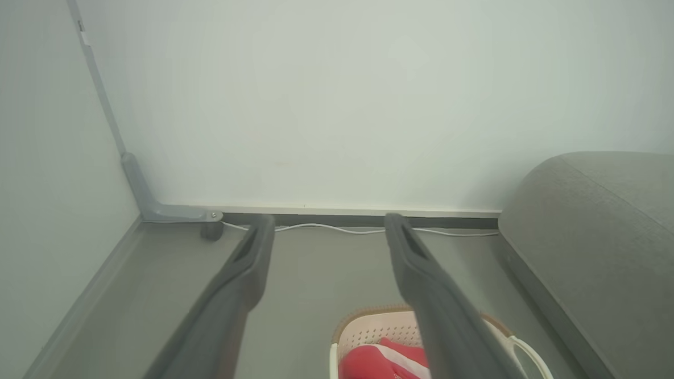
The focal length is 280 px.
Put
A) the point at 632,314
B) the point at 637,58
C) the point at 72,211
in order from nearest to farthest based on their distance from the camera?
the point at 632,314 → the point at 72,211 → the point at 637,58

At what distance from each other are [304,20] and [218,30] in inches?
6.90

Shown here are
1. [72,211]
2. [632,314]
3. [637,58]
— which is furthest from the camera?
[637,58]

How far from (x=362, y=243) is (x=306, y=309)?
0.27m

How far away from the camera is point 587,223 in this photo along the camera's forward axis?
487 millimetres

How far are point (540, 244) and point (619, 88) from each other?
0.46 metres

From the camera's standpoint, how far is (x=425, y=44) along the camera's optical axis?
0.60m

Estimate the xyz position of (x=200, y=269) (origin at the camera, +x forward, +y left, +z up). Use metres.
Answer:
(0.681, 0.340, -0.199)

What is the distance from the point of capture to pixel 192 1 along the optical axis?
0.53m

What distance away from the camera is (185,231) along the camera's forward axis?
790mm

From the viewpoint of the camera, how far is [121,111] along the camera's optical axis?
0.63 meters

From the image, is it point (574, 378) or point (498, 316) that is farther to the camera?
point (498, 316)

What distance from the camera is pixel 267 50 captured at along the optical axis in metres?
0.59

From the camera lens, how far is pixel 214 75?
609mm

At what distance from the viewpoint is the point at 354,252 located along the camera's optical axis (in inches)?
30.54

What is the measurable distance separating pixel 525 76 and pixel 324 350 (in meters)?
0.76

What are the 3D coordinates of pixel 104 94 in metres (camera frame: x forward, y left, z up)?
(0.589, 0.504, 0.207)

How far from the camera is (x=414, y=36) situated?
1.940 ft

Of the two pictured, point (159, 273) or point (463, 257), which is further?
point (463, 257)

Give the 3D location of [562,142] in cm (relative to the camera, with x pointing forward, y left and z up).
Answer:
(75.0, -62.2, 12.9)

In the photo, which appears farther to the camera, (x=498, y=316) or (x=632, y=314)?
(x=498, y=316)

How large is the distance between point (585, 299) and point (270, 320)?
1.983ft

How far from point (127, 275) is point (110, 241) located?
0.317 ft
